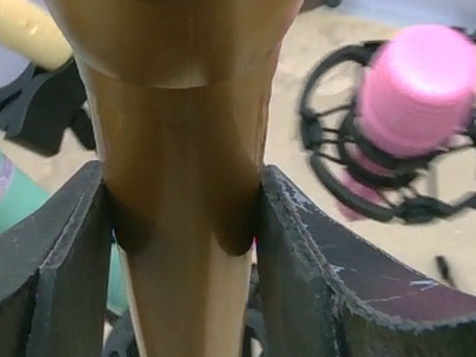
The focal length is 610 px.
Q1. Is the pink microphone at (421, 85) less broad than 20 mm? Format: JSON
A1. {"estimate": false}

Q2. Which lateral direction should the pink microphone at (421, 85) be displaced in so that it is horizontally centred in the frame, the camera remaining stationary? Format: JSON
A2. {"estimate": "left"}

